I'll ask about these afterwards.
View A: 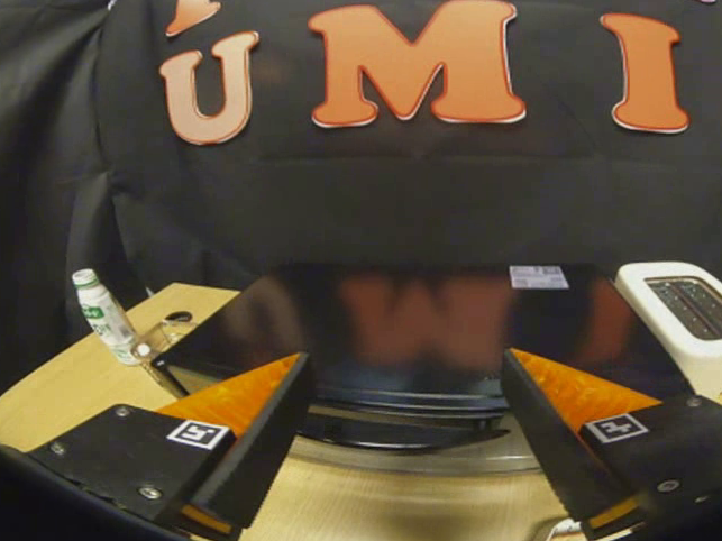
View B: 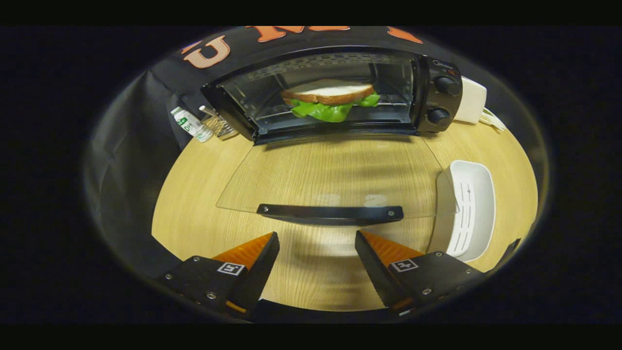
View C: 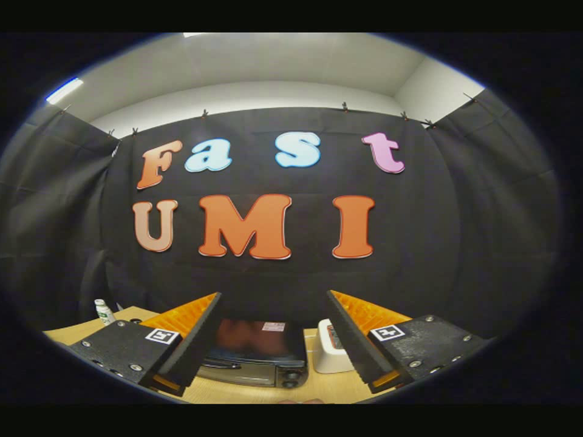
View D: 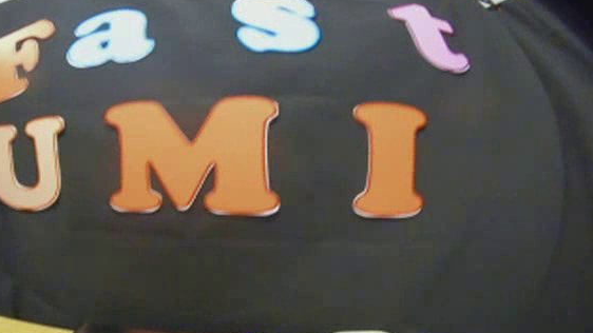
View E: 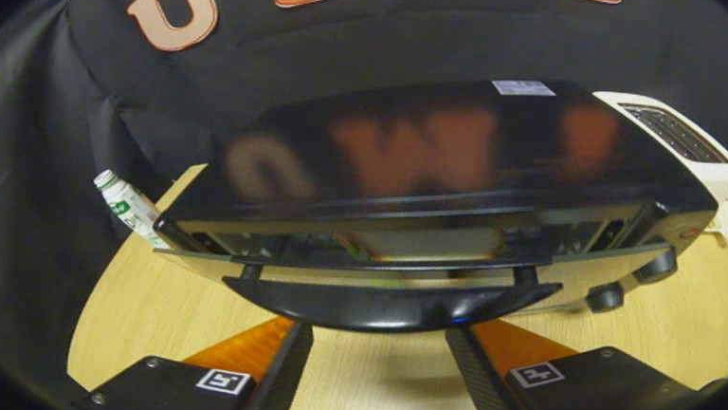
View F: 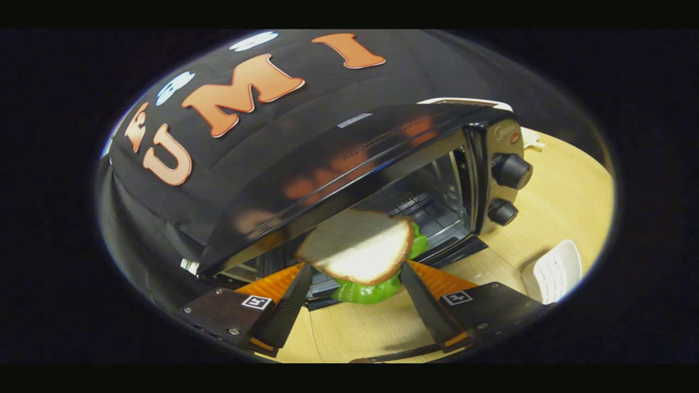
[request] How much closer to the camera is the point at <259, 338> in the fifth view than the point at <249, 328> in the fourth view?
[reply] 586 mm
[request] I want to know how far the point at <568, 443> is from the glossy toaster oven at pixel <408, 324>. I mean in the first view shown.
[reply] 238 mm
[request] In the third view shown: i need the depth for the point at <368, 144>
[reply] 796 mm
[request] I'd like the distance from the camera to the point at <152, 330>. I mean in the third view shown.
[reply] 61 mm
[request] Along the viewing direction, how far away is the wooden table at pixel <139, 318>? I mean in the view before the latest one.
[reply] 376 mm
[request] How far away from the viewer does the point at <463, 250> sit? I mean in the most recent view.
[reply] 194 mm
